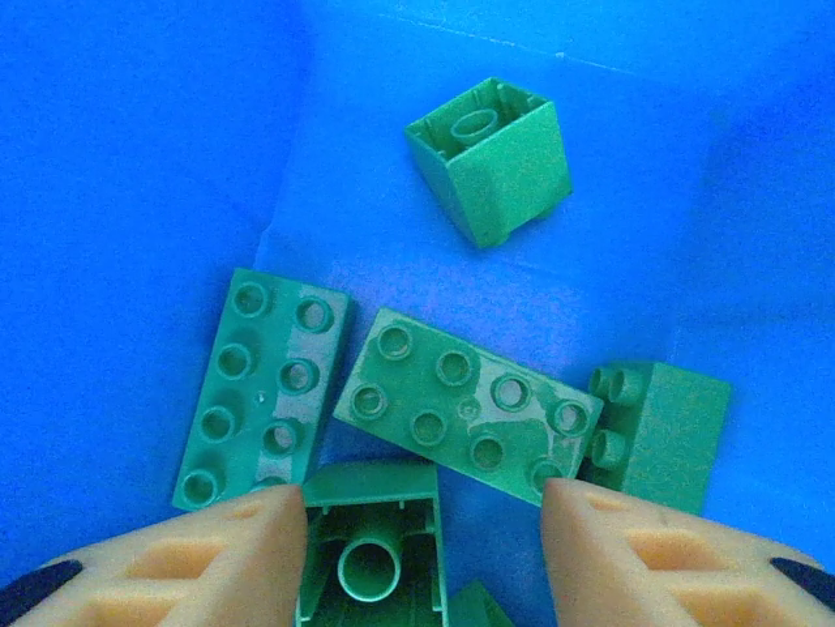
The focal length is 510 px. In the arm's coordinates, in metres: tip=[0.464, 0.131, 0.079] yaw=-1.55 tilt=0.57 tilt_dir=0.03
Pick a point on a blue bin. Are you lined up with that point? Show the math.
Blue bin: pixel (187, 140)
Where the gripper would land: (425, 487)
Gap right in the picture ≈ -0.046 m
Gap up in the picture ≈ 0.071 m
Picture right, in the arm's axes = (cos(yaw), sin(yaw)) = (cos(-1.55), sin(-1.55)) = (0.021, -1.000)
Picture up, in the arm's axes = (-sin(yaw), cos(yaw)) = (1.000, 0.021)
Move = gap right × picture right + gap up × picture up = -0.046 × (0.021, -1.000) + 0.071 × (1.000, 0.021) = (0.070, 0.047) m
New position = tip + move = (0.464, 0.131) + (0.070, 0.047) = (0.534, 0.178) m
Length of the move = √(0.070² + 0.047²) = 0.084 m
Lined up (within 0.02 m)? 0.084 ≥ 0.02, so no
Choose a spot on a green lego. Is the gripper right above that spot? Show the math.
Green lego: pixel (488, 150)
Where the gripper would land: (425, 487)
Gap right in the picture ≈ 0.018 m
Gap up in the picture ≈ 0.079 m
Picture right, in the arm's axes = (cos(yaw), sin(yaw)) = (cos(-1.55), sin(-1.55)) = (0.021, -1.000)
Picture up, in the arm's axes = (-sin(yaw), cos(yaw)) = (1.000, 0.021)
Move = gap right × picture right + gap up × picture up = 0.018 × (0.021, -1.000) + 0.079 × (1.000, 0.021) = (0.079, -0.016) m
New position = tip + move = (0.464, 0.131) + (0.079, -0.016) = (0.543, 0.115) m
Length of the move = √(0.079² + (-0.016)²) = 0.081 m
Lined up (within 0.02 m)? 0.081 ≥ 0.02, so no
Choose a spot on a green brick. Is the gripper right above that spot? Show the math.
Green brick: pixel (279, 340)
Where the gripper would land: (425, 487)
Gap right in the picture ≈ -0.037 m
Gap up in the picture ≈ 0.035 m
Picture right, in the arm's axes = (cos(yaw), sin(yaw)) = (cos(-1.55), sin(-1.55)) = (0.021, -1.000)
Picture up, in the arm's axes = (-sin(yaw), cos(yaw)) = (1.000, 0.021)
Move = gap right × picture right + gap up × picture up = -0.037 × (0.021, -1.000) + 0.035 × (1.000, 0.021) = (0.034, 0.038) m
New position = tip + move = (0.464, 0.131) + (0.034, 0.038) = (0.498, 0.169) m
Length of the move = √(0.034² + 0.038²) = 0.051 m
Lined up (within 0.02 m)? 0.051 ≥ 0.02, so no
